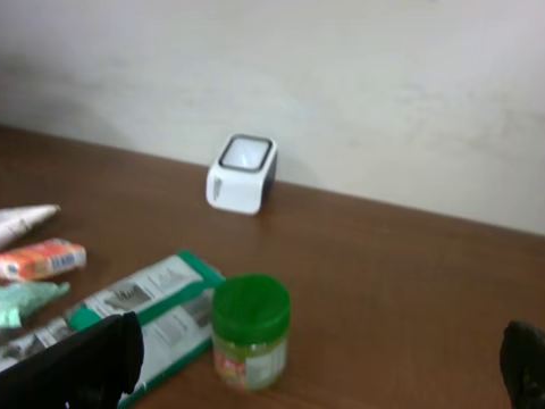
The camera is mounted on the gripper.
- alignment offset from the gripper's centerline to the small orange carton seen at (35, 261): left: 29.6 centimeters, then down: 14.5 centimeters
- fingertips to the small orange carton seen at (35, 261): 41.6 centimeters
